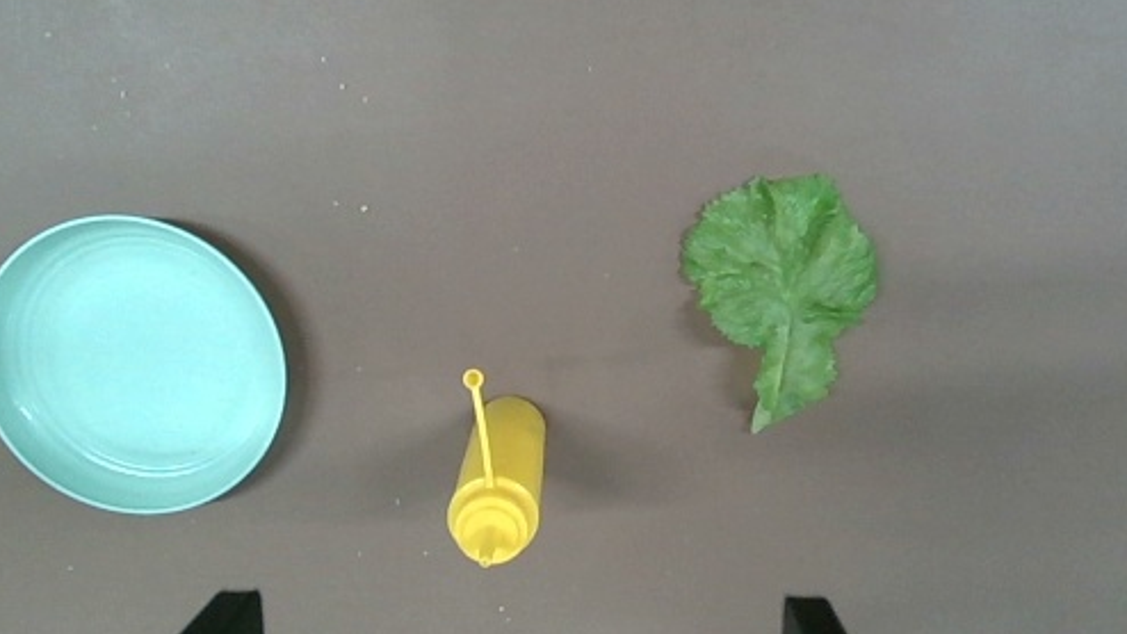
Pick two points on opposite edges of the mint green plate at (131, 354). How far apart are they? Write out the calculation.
True span ~ 19.7 cm
Edge pixels: (128, 217), (128, 511)
Span in pixels = 511 - 217 = 294 px
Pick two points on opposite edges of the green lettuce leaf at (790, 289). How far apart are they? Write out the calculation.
True span ~ 14.5 cm
Edge pixels: (745, 185), (832, 383)
Span in pixels = sqrt((832 - 745)**2 + (383 - 185)**2) = 216 px
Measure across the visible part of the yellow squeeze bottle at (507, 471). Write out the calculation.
True span ~ 4.3 cm
Edge pixels: (462, 466), (541, 475)
Span in pixels = sqrt((541 - 462)**2 + (475 - 466)**2) = 80 px
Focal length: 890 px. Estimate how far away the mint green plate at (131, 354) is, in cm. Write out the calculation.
Depth = focal length * true span / span in pixels = 890 * 19.7 / 294 = 59.6 cm
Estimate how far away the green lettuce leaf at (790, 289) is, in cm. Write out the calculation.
Depth = focal length * true span / span in pixels = 890 * 14.5 / 216 = 59.7 cm
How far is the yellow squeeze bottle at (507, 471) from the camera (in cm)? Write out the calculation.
Depth = focal length * true span / span in pixels = 890 * 4.3 / 80 = 47.8 cm
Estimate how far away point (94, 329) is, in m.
0.575
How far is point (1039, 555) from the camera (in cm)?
62.2
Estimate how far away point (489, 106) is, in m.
0.555
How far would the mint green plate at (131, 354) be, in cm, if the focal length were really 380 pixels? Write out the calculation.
Depth = focal length * true span / span in pixels = 380 * 19.7 / 294 = 25.5 cm
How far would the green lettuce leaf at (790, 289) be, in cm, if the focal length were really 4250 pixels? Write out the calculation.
Depth = focal length * true span / span in pixels = 4250 * 14.5 / 216 = 285.3 cm
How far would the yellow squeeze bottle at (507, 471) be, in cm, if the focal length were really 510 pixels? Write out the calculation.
Depth = focal length * true span / span in pixels = 510 * 4.3 / 80 = 27.4 cm
